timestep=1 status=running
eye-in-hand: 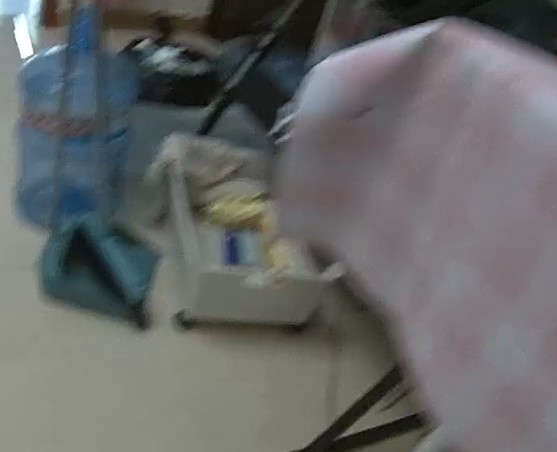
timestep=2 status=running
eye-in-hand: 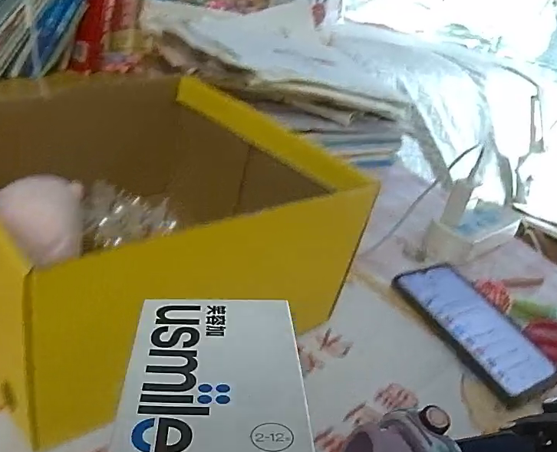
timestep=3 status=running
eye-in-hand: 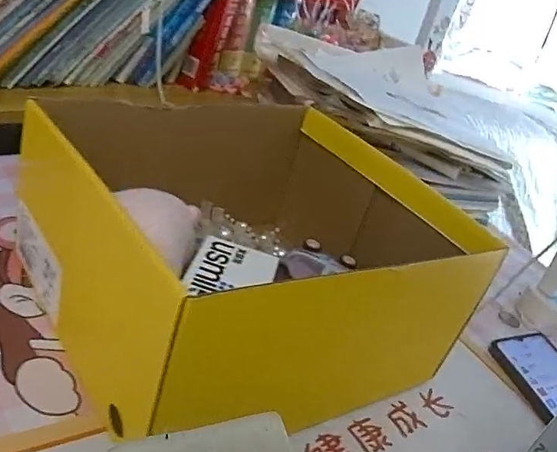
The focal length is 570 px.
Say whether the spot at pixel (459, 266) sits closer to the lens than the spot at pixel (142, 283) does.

No

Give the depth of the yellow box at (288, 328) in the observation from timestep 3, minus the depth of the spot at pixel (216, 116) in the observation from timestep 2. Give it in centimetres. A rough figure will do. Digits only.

-22

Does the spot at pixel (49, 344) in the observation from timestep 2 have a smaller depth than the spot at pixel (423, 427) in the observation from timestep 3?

Yes

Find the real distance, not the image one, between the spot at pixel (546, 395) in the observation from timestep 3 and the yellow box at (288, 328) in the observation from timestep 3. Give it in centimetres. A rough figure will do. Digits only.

30

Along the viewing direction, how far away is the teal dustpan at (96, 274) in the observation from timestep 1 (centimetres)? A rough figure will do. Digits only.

100

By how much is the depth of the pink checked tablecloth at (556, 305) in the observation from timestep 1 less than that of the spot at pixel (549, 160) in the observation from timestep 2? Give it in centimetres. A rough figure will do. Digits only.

165

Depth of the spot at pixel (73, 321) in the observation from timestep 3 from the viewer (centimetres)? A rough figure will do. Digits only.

30

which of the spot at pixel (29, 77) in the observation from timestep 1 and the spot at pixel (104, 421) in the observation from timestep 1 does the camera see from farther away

spot at pixel (29, 77) in the observation from timestep 1

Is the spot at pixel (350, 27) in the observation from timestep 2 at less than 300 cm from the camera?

Yes

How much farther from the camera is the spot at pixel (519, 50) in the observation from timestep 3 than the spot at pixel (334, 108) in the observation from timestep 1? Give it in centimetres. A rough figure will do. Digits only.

116

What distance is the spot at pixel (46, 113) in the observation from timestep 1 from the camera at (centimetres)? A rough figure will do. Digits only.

105

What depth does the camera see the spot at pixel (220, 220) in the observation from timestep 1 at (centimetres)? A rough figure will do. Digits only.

118

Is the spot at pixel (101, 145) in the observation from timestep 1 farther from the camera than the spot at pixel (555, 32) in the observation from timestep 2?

No

